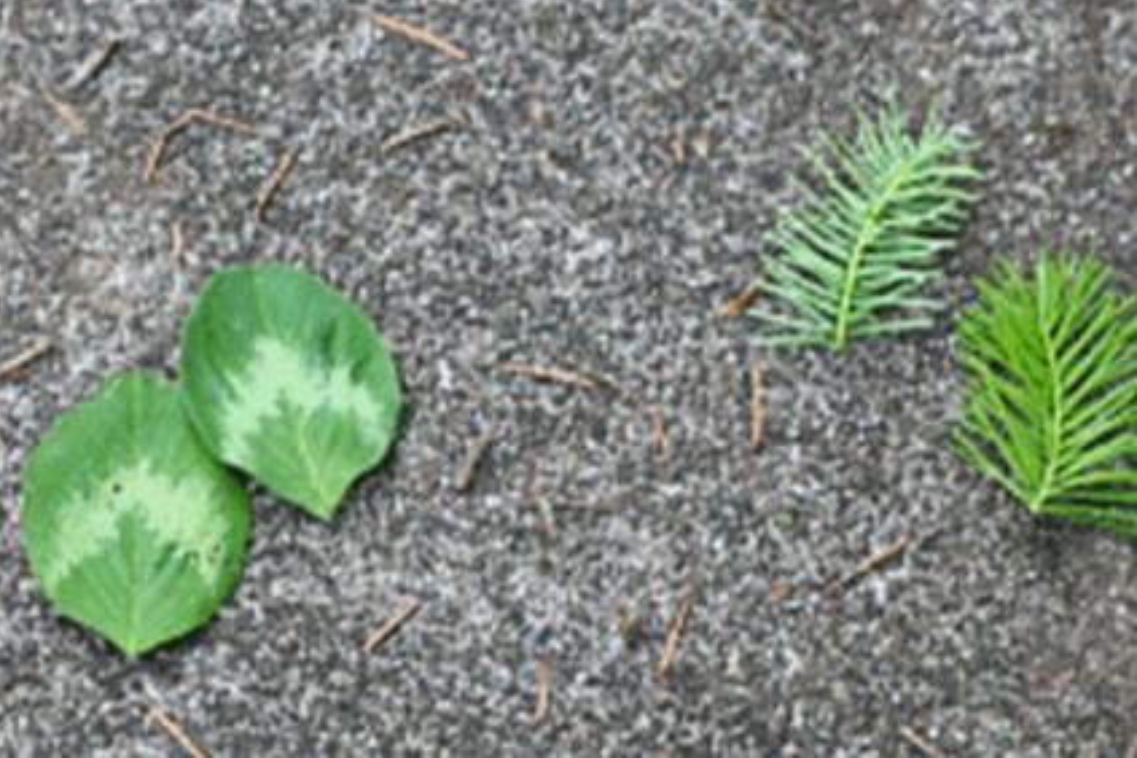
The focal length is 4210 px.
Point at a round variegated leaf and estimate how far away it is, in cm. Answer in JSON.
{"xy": [133, 517], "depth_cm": 70.8}
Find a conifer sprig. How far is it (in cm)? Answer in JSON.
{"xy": [866, 235], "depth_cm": 71.2}
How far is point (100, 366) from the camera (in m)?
0.722
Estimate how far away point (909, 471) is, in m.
0.715
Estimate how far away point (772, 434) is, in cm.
71.7
